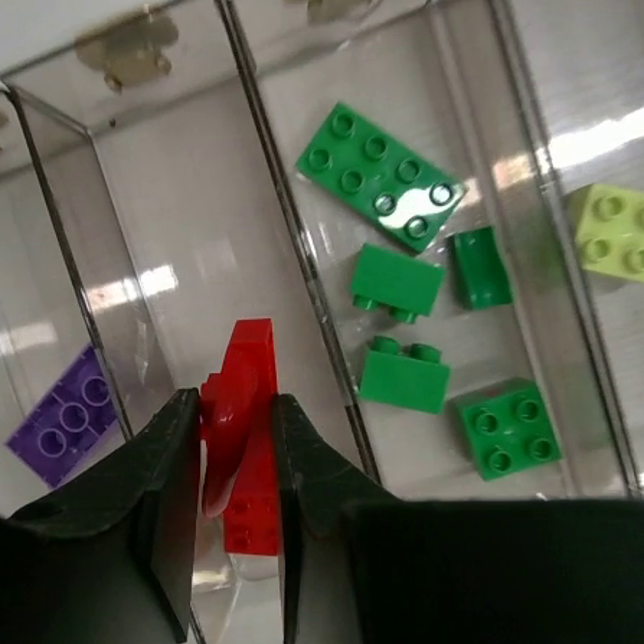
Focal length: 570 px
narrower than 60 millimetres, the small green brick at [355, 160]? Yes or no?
Yes
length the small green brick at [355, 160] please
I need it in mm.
63 millimetres
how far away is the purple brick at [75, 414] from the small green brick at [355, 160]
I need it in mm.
159 millimetres
